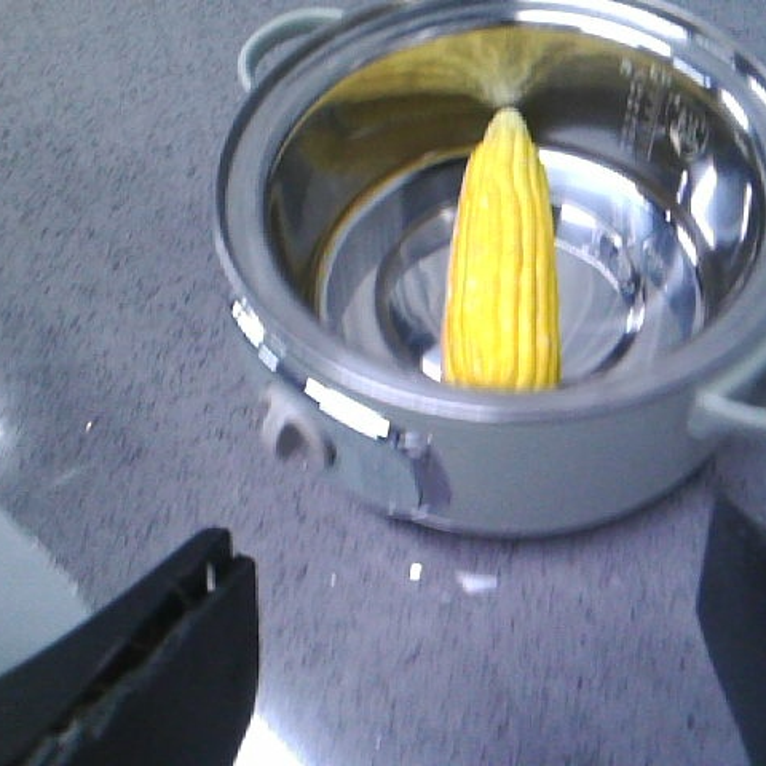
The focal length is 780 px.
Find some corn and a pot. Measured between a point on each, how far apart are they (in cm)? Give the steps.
Corn: at (506, 257), depth ≈ 33.9 cm
Pot: at (527, 433), depth ≈ 26.4 cm
Difference across the image ≈ 6.9 cm
Depth difference = 33.9 - 26.4 = 7.5 cm
Distance = √(difference across the image² + depth difference²) = √(6.9² + 7.5²) = 10.2 cm
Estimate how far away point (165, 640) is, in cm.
8.7
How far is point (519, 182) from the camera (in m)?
0.365
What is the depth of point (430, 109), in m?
0.398
